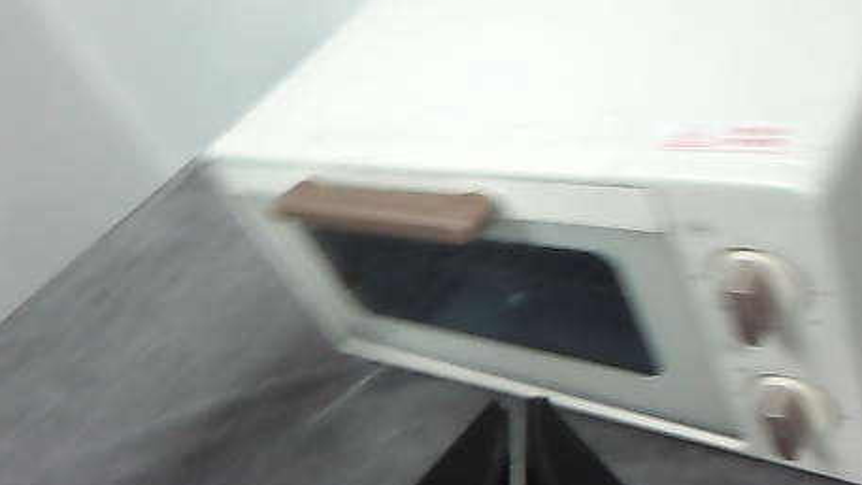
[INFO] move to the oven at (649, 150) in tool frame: Right: 5 cm, down: 2 cm, forward: 22 cm.
